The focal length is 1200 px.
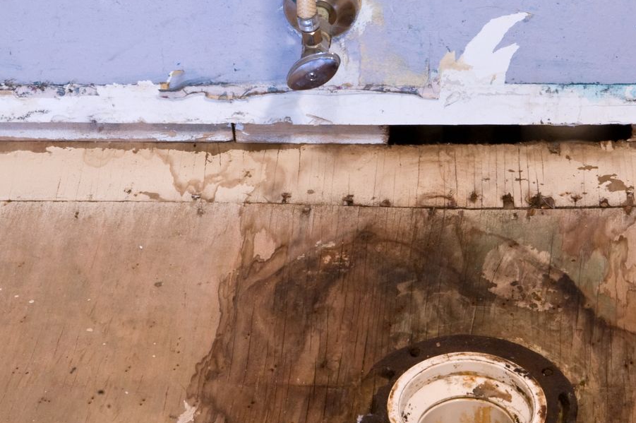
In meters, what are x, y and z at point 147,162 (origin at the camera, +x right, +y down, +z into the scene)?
(-0.19, -0.06, 1.42)

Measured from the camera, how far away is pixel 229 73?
4.56ft

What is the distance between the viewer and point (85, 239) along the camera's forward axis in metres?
1.33

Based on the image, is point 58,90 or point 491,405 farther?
point 58,90

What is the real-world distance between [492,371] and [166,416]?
0.32m

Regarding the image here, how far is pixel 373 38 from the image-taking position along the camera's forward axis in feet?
4.38

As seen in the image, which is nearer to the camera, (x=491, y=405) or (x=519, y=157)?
(x=491, y=405)

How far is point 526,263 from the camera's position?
1.25m

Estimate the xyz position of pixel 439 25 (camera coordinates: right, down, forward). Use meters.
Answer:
(0.13, -0.20, 1.32)

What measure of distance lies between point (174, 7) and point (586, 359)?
1.94 feet

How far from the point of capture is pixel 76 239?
4.37 feet

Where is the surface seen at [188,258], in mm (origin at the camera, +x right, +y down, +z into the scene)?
(-137, 50, 1299)

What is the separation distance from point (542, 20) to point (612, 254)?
0.88 feet

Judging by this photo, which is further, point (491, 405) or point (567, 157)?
point (567, 157)

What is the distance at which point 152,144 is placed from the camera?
56.7 inches

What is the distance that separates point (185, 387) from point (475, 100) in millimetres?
472

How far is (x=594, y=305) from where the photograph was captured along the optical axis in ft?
3.94

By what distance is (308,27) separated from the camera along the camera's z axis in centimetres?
121

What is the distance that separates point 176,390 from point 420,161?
0.41 metres

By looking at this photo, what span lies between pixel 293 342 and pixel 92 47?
0.43 m

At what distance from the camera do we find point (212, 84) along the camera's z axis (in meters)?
1.40
